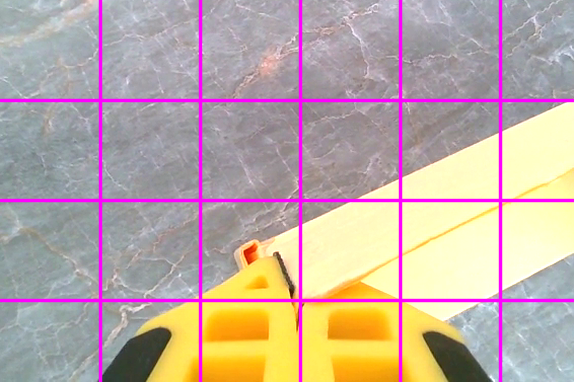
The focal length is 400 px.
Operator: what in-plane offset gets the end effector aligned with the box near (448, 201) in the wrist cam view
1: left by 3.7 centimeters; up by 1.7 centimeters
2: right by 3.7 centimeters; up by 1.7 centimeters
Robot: 2
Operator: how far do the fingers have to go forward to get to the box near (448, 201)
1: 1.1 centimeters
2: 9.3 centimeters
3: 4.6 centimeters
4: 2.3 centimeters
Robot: 1
